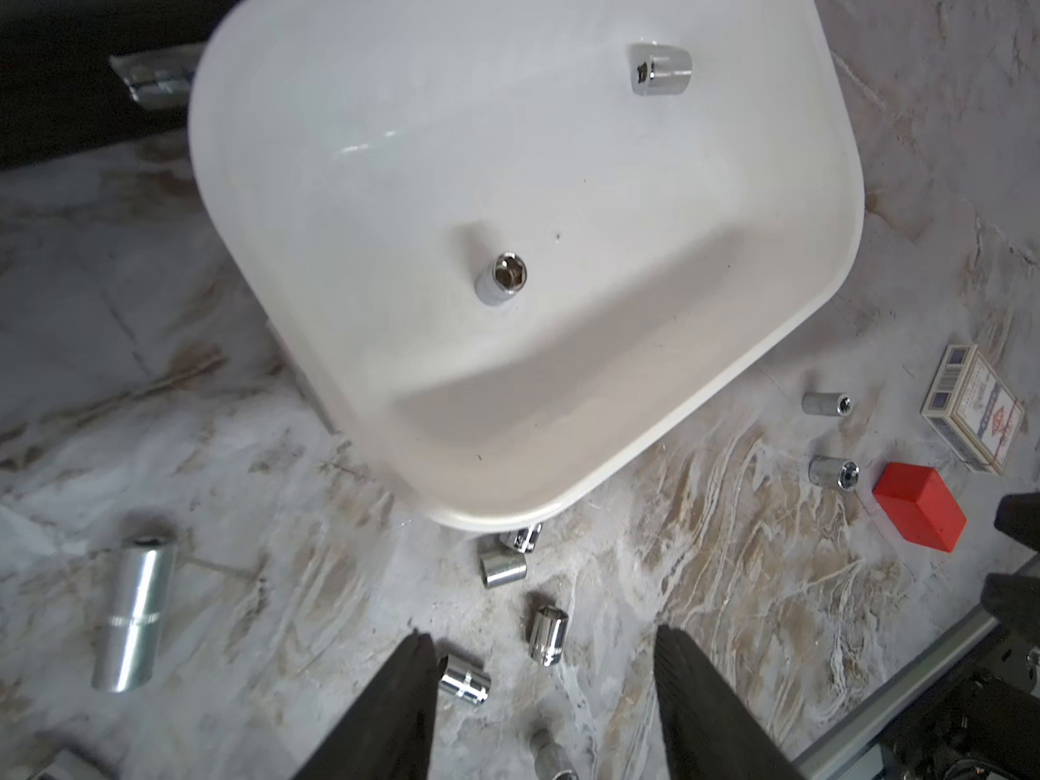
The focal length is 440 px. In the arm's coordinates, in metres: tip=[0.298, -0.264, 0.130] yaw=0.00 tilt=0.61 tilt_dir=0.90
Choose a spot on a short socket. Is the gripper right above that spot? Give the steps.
Short socket: at (548, 629)
Going straight down, the gripper lands at: (446, 520)
Gap right in the picture ≈ 0.046 m
Gap up in the picture ≈ -0.050 m
Picture right, in the arm's axes = (cos(yaw), sin(yaw)) = (cos(0.00), sin(0.00)) = (1.000, 0.000)
Picture up, in the arm's axes = (-sin(yaw), cos(yaw)) = (0.000, 1.000)
Move = gap right · picture right + gap up · picture up = 0.046 · (1.000, 0.000) + (-0.050) · (0.000, 1.000) = (0.046, -0.050) m
New position = tip + move = (0.298, -0.264) + (0.046, -0.050) = (0.344, -0.314) m
Distance to move = √(0.046² + (-0.050)²) = 0.068 m
Lined up (within 0.02 m)? 0.068 ≥ 0.02, so no
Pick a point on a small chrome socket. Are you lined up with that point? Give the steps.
Small chrome socket: at (834, 472)
Going straight down, the gripper lands at: (446, 520)
Gap right in the picture ≈ 0.238 m
Gap up in the picture ≈ 0.010 m
Picture right, in the arm's axes = (cos(yaw), sin(yaw)) = (cos(0.00), sin(0.00)) = (1.000, 0.000)
Picture up, in the arm's axes = (-sin(yaw), cos(yaw)) = (0.000, 1.000)
Move = gap right · picture right + gap up · picture up = 0.238 · (1.000, 0.000) + 0.010 · (0.000, 1.000) = (0.238, 0.010) m
New position = tip + move = (0.298, -0.264) + (0.238, 0.010) = (0.536, -0.254) m
Distance to move = √(0.238² + 0.010²) = 0.238 m
Lined up (within 0.02 m)? 0.238 ≥ 0.02, so no
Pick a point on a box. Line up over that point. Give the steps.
Box: at (973, 410)
Going straight down, the gripper lands at: (446, 520)
Gap right in the picture ≈ 0.386 m
Gap up in the picture ≈ 0.046 m
Picture right, in the arm's axes = (cos(yaw), sin(yaw)) = (cos(0.00), sin(0.00)) = (1.000, 0.000)
Picture up, in the arm's axes = (-sin(yaw), cos(yaw)) = (0.000, 1.000)
Move = gap right · picture right + gap up · picture up = 0.386 · (1.000, 0.000) + 0.046 · (0.000, 1.000) = (0.386, 0.046) m
New position = tip + move = (0.298, -0.264) + (0.386, 0.046) = (0.684, -0.218) m
Distance to move = √(0.386² + 0.046²) = 0.389 m
Lined up before the move (within 0.02 m)? 0.389 ≥ 0.02, so no
